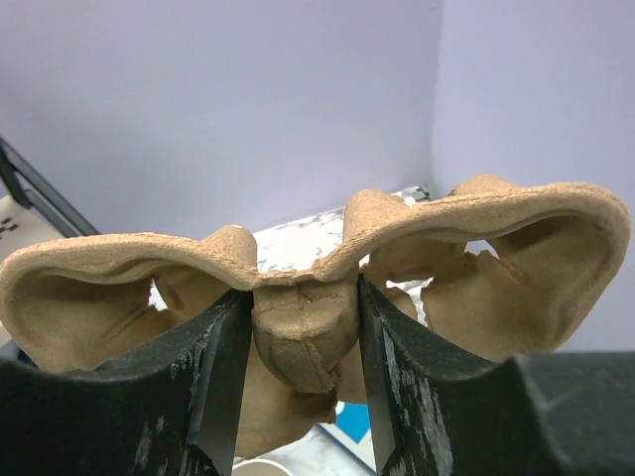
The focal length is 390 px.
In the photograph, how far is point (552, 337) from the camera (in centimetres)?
14.4

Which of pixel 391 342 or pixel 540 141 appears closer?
pixel 391 342

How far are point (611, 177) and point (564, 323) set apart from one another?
31.5cm

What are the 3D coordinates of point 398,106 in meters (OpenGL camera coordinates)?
(0.136, 0.233, -0.677)

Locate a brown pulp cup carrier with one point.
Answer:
[306,322]

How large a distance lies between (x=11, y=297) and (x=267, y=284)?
0.08m

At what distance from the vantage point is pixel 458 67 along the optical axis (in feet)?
1.88

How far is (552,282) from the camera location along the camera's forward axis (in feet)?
0.46

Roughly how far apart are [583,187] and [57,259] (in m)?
0.15

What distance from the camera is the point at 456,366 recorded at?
0.07 m

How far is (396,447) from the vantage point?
0.08 m

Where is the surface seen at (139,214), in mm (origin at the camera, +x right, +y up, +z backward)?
(-320, 45, -686)

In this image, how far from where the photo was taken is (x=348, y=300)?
122mm

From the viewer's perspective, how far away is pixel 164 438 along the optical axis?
66 mm

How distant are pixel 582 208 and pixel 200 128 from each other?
1.938 ft

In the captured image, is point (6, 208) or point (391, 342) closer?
point (391, 342)

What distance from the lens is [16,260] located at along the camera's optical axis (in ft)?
0.37

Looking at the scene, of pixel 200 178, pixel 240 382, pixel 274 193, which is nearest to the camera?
pixel 240 382
